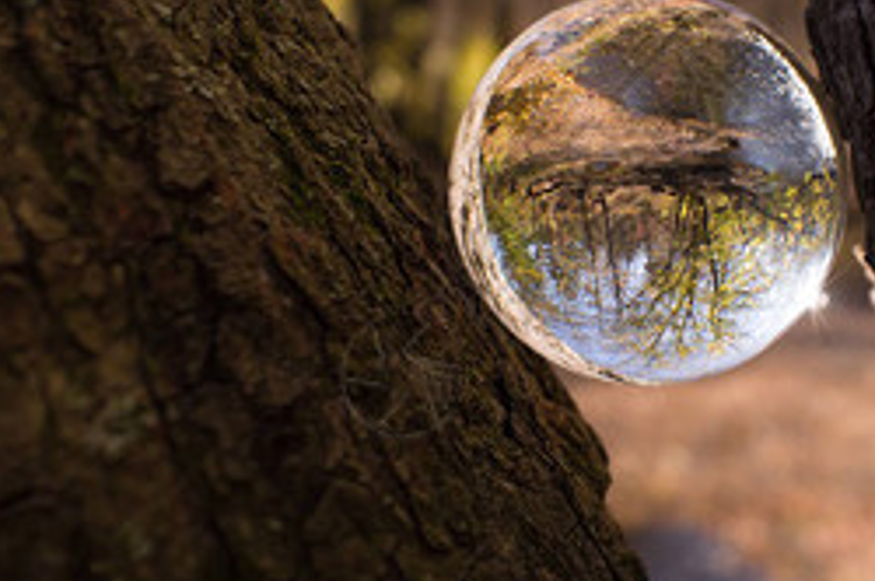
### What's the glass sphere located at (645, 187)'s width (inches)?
3.1in or so.

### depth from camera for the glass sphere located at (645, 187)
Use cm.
I'd say 21.7cm.

